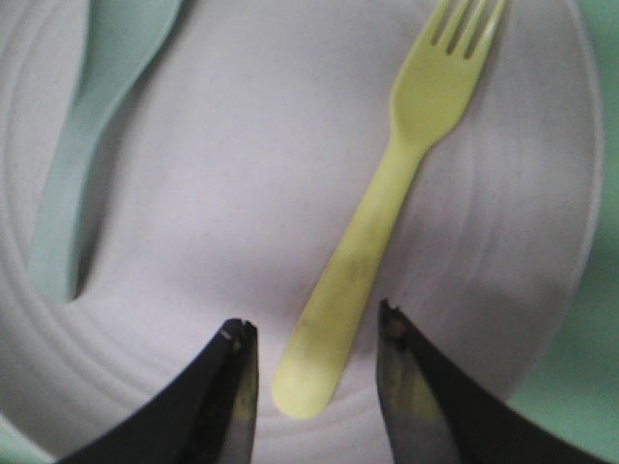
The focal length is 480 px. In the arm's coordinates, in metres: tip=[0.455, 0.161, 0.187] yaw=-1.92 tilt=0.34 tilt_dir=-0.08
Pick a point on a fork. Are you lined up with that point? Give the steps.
Fork: at (387, 208)
Going straight down, the gripper lands at: (331, 306)
Gap right in the picture ≈ 0.020 m
Gap up in the picture ≈ 0.034 m
Picture right, in the arm's axes = (cos(yaw), sin(yaw)) = (cos(-1.92), sin(-1.92)) = (-0.342, -0.940)
Picture up, in the arm's axes = (-sin(yaw), cos(yaw)) = (0.940, -0.342)
Move = gap right × picture right + gap up × picture up = 0.020 × (-0.342, -0.940) + 0.034 × (0.940, -0.342) = (0.025, -0.030) m
New position = tip + move = (0.455, 0.161) + (0.025, -0.030) = (0.480, 0.131) m
Distance to move = √(0.025² + (-0.030)²) = 0.039 m
Lined up (within 0.02 m)? 0.039 ≥ 0.02, so no
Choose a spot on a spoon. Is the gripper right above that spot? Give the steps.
Spoon: at (97, 116)
Going straight down, the gripper lands at: (331, 306)
Gap right in the picture ≈ -0.079 m
Gap up in the picture ≈ 0.068 m
Picture right, in the arm's axes = (cos(yaw), sin(yaw)) = (cos(-1.92), sin(-1.92)) = (-0.342, -0.940)
Picture up, in the arm's axes = (-sin(yaw), cos(yaw)) = (0.940, -0.342)
Move = gap right × picture right + gap up × picture up = -0.079 × (-0.342, -0.940) + 0.068 × (0.940, -0.342) = (0.091, 0.051) m
New position = tip + move = (0.455, 0.161) + (0.091, 0.051) = (0.546, 0.212) m
Distance to move = √(0.091² + 0.051²) = 0.104 m
Lined up (within 0.02 m)? 0.104 ≥ 0.02, so no
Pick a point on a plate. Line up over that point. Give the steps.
Plate: at (222, 193)
Going straight down, the gripper lands at: (331, 306)
Gap right in the picture ≈ -0.040 m
Gap up in the picture ≈ 0.041 m
Picture right, in the arm's axes = (cos(yaw), sin(yaw)) = (cos(-1.92), sin(-1.92)) = (-0.342, -0.940)
Picture up, in the arm's axes = (-sin(yaw), cos(yaw)) = (0.940, -0.342)
Move = gap right × picture right + gap up × picture up = -0.040 × (-0.342, -0.940) + 0.041 × (0.940, -0.342) = (0.052, 0.024) m
New position = tip + move = (0.455, 0.161) + (0.052, 0.024) = (0.507, 0.185) m
Distance to move = √(0.052² + 0.024²) = 0.057 m
Lined up to begin with (within 0.02 m)? 0.057 ≥ 0.02, so no
